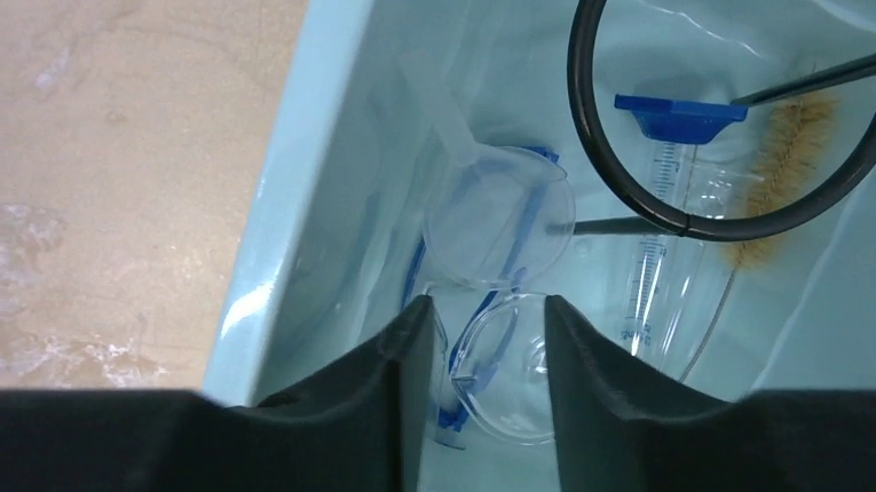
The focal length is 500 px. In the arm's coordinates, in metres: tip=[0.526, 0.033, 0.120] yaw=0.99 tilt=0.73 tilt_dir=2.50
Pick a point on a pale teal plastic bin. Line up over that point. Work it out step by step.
Pale teal plastic bin: pixel (851, 319)
Where the gripper would land: (481, 253)
Gap right in the picture ≈ 0.147 m
Gap up in the picture ≈ -0.018 m
Picture right, in the arm's axes = (cos(yaw), sin(yaw)) = (cos(0.99), sin(0.99)) = (0.549, 0.836)
Picture up, in the arm's axes = (-sin(yaw), cos(yaw)) = (-0.836, 0.549)
Move = gap right · picture right + gap up · picture up = 0.147 · (0.549, 0.836) + (-0.018) · (-0.836, 0.549) = (0.096, 0.113) m
New position = tip + move = (0.526, 0.033) + (0.096, 0.113) = (0.622, 0.146) m
Length of the move = √(0.096² + 0.113²) = 0.148 m
Already lined up (within 0.02 m)? 0.148 ≥ 0.02, so no
